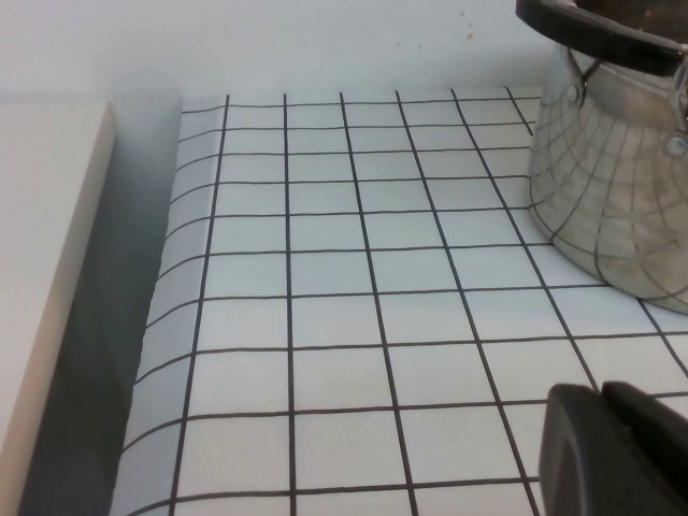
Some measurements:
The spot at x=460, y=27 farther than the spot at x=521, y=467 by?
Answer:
28.0 cm
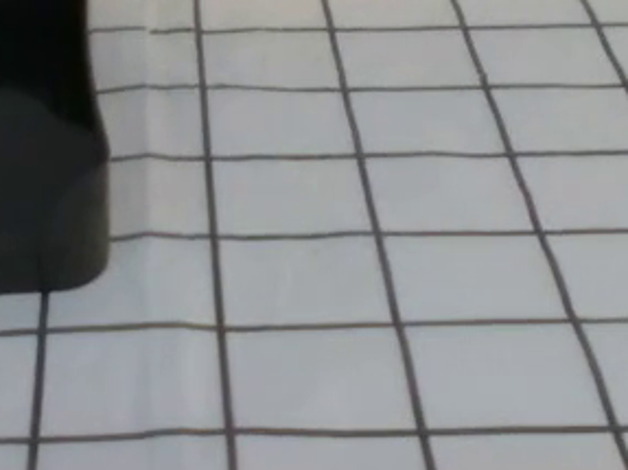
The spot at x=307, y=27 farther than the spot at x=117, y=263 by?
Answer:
10.9 cm
